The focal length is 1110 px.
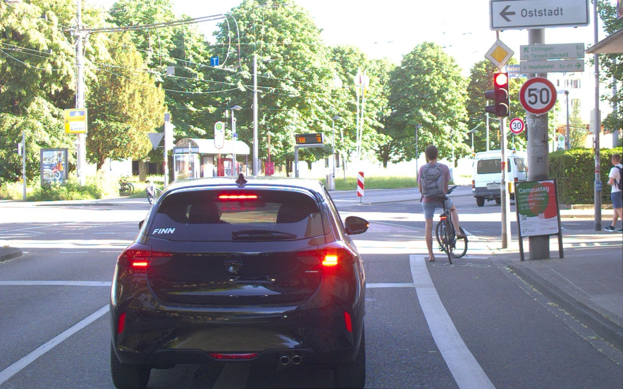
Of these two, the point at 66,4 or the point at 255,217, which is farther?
the point at 66,4

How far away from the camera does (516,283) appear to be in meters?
14.7

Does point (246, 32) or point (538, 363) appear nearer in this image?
point (538, 363)

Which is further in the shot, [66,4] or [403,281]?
[66,4]

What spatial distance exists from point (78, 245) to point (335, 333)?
14.8 meters

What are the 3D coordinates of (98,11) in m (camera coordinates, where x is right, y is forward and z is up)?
(-11.57, 60.92, 9.74)

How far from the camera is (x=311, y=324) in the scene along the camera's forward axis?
22.6 ft

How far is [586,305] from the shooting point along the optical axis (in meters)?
11.4

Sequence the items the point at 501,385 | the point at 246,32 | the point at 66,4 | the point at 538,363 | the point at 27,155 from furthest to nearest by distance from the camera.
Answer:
the point at 246,32, the point at 66,4, the point at 27,155, the point at 538,363, the point at 501,385

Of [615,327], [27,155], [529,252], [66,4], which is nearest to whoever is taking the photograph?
[615,327]

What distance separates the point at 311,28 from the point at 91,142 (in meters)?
24.2

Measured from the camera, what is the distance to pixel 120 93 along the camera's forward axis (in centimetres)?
6373

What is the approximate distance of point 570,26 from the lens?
17.3 meters

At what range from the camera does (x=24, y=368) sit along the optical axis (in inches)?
328

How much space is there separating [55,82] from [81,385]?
5352 centimetres

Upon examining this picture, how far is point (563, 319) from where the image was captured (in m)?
11.1

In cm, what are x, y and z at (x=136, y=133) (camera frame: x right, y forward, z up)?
(-985, 6333, 326)

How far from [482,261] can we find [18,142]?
150ft

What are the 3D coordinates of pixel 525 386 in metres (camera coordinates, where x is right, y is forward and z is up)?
(1.53, 7.88, -1.38)

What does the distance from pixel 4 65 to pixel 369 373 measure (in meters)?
53.8

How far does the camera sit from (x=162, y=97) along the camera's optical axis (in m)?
63.7

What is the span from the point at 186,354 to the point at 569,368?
10.5 feet

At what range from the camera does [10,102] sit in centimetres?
6059
